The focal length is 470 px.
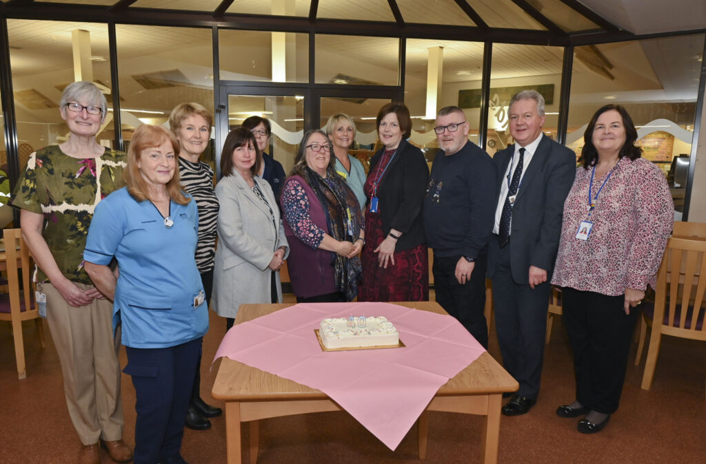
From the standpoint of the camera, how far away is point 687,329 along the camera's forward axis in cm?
294

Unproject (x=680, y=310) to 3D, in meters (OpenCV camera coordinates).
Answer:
(2.23, 0.54, 3.19)

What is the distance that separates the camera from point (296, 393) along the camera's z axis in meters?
1.30

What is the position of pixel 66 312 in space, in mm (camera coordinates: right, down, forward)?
(-1224, 346, 1996)

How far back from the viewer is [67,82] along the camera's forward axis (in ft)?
16.0

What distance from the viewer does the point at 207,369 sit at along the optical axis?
3225 millimetres

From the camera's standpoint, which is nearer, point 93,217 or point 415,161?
point 93,217

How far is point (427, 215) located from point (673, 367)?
7.51 feet

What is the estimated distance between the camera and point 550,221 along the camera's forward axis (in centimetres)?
249

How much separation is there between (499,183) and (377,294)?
971 mm

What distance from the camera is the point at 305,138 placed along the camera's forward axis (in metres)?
2.66

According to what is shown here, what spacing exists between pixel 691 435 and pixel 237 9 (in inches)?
202

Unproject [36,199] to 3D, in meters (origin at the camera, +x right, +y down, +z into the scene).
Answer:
(-1.29, -0.13, 1.90)

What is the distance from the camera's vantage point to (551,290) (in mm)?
3664

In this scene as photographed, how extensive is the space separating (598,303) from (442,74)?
3.80m

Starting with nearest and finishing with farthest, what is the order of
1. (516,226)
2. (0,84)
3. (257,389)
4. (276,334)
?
(257,389) → (276,334) → (516,226) → (0,84)

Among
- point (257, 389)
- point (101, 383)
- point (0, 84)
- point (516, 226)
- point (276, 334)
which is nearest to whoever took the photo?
point (257, 389)

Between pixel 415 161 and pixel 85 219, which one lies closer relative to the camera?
pixel 85 219

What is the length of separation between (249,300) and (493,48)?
449 cm

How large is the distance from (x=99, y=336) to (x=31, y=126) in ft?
12.5

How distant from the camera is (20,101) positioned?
4762mm

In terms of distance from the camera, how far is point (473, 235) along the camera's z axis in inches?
104

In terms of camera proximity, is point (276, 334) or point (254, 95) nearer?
point (276, 334)
